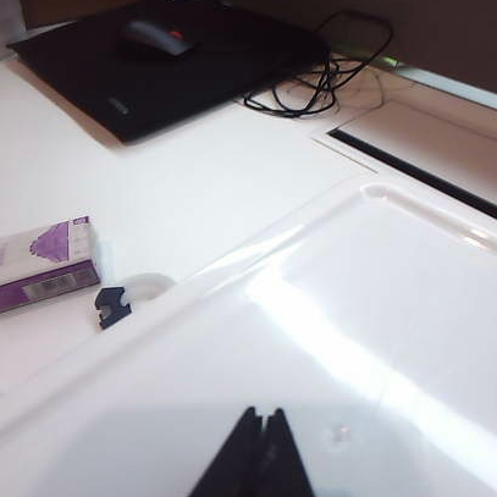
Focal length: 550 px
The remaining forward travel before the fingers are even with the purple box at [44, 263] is 9.2 in.
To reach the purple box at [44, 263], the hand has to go left.
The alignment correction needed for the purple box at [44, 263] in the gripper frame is 7.0 in to the left and 5.5 in down.
